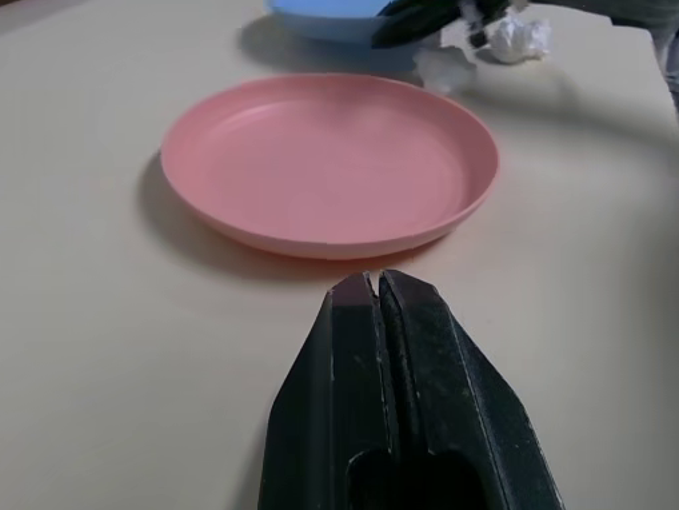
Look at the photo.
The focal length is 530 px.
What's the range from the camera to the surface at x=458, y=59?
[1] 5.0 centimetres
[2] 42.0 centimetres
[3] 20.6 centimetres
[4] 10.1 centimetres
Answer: 2
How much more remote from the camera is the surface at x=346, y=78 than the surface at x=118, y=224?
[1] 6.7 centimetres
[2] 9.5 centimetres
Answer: 2
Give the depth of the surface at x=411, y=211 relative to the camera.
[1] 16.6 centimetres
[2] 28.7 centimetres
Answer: 2
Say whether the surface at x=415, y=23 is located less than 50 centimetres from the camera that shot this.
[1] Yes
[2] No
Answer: 1
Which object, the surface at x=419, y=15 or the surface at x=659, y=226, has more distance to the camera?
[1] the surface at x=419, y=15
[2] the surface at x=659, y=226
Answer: 1
